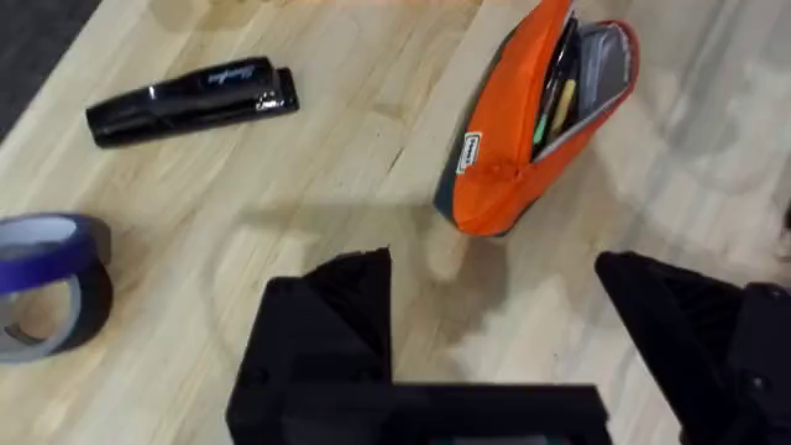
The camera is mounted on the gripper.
Distance of the black stapler from the lens? Use m. A rough figure will do. Just the number. Answer: 0.37
How long is the black stapler at its longest point? Use m. A rough figure will do. Just the number. Answer: 0.17
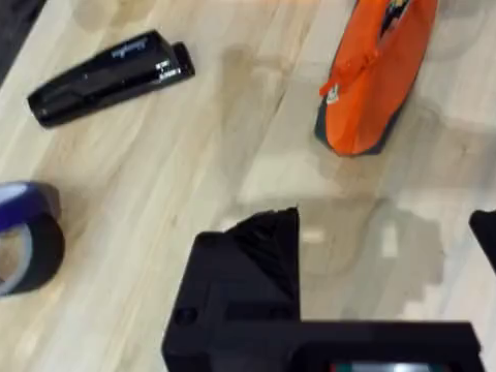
Distance of the bag from the lens? Use m. A rough figure will do. Just the number. Answer: 0.32
How long is the stapler at its longest point? Use m. A rough figure will do. Just the number. Answer: 0.18
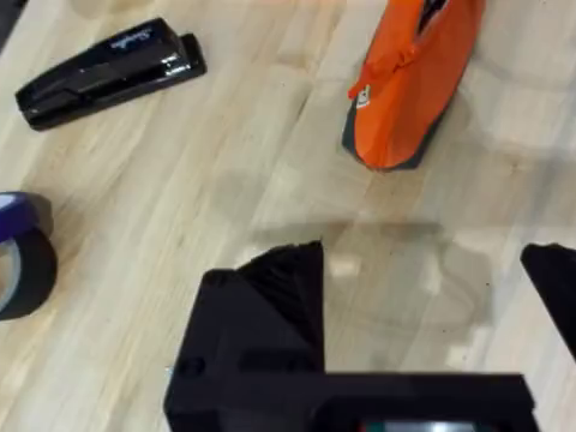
Distance of the black stapler from the lens? Use m. A rough figure will do. Just the number. Answer: 0.40
